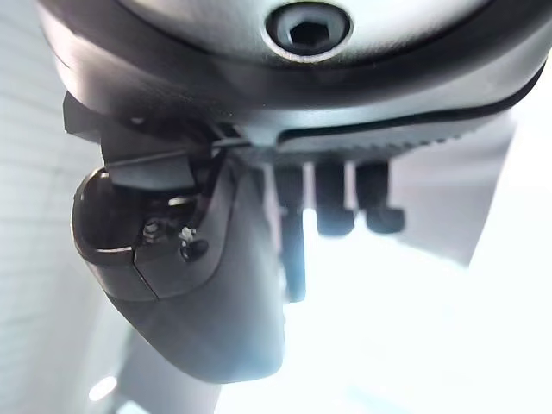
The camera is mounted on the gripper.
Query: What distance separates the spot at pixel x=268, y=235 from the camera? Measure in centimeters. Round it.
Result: The depth is 8 cm.
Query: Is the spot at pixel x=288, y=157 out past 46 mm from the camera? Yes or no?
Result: Yes.
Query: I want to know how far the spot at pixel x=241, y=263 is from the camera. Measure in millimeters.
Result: Maybe 68 mm.
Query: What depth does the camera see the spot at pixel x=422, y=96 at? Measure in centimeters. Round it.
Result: About 5 cm from the camera.
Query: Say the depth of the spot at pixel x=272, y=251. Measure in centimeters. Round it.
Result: The depth is 8 cm.
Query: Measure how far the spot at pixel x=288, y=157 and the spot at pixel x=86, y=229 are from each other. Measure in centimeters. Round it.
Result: About 5 cm apart.
